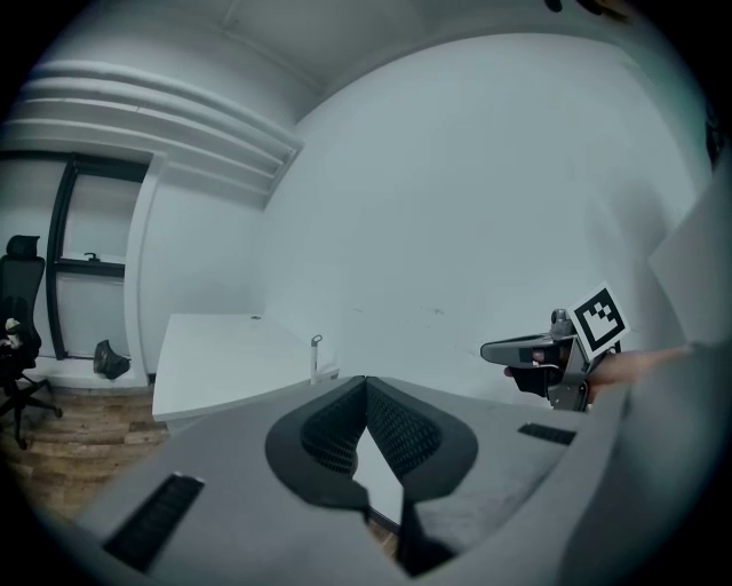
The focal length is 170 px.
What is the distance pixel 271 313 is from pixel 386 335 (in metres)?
0.887

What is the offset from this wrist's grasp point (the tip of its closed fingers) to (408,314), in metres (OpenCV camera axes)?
(0.119, 0.010, 0.394)

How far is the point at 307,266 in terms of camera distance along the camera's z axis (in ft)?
2.777

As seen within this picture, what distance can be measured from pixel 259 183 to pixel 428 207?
161.8cm

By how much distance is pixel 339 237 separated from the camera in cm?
71.1

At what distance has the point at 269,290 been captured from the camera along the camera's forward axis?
1.131 meters

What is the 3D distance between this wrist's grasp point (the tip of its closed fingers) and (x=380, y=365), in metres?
0.484

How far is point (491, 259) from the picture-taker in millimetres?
374

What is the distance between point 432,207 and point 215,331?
3.535 feet

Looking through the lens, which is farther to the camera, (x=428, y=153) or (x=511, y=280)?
(x=428, y=153)

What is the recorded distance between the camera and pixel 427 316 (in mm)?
470

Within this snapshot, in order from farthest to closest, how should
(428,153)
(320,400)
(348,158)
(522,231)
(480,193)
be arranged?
(348,158), (428,153), (480,193), (522,231), (320,400)

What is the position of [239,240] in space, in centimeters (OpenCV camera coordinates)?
(-110.3, -45.5, 127.9)

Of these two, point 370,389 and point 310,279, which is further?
point 310,279

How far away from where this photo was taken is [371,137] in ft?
2.115

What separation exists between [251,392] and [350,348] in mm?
366

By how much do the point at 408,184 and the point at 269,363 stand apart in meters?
0.821

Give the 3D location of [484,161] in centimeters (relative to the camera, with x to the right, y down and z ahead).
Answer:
(34.3, -38.1, 37.2)

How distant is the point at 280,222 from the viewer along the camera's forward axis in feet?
3.630

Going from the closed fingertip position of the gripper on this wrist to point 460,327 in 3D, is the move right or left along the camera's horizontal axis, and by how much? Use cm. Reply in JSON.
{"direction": "right", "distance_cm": 23.7}

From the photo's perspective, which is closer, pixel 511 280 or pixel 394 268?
pixel 511 280

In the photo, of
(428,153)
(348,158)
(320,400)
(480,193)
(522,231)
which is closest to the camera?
(320,400)

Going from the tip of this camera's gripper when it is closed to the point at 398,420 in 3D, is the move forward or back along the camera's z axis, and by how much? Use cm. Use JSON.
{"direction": "back", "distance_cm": 3.6}

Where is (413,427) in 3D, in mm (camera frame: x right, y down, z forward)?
(22, 61, 66)

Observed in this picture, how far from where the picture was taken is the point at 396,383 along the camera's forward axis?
9.6cm

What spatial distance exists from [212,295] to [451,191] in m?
1.735

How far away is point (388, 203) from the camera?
0.570 m
